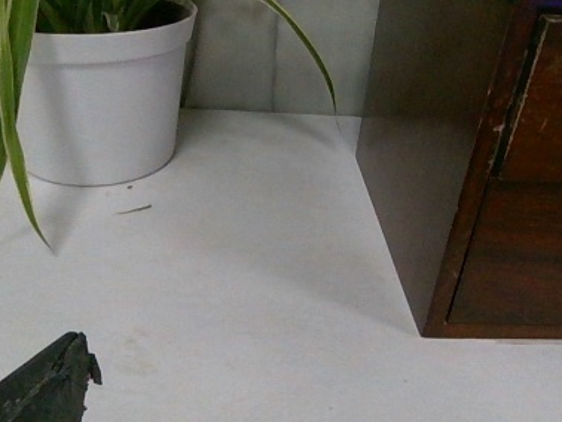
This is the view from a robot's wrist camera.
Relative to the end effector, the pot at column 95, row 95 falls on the left.
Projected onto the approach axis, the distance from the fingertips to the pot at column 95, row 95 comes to 359 mm.
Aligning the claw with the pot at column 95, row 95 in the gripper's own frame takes 142 mm left and 57 mm down.
